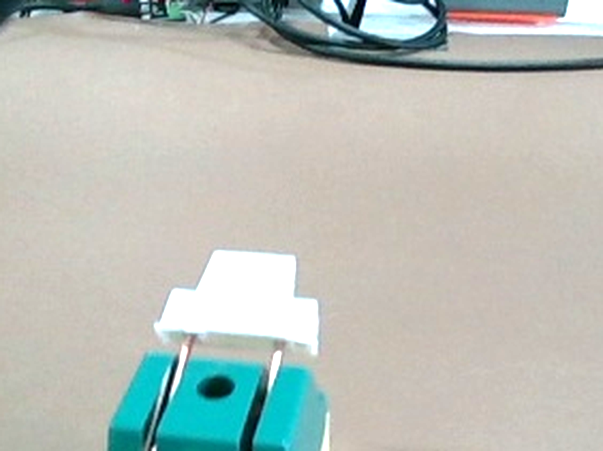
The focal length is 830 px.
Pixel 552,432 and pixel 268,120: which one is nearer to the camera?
Pixel 552,432

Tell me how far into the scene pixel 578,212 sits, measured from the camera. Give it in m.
0.36 meters

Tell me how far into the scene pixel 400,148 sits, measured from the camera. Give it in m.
0.42 meters

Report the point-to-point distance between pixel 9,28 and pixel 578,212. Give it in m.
0.43 meters

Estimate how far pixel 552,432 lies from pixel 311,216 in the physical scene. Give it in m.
0.15 meters

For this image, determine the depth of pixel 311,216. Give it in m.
0.36 meters

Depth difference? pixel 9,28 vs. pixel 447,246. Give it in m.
0.27 meters

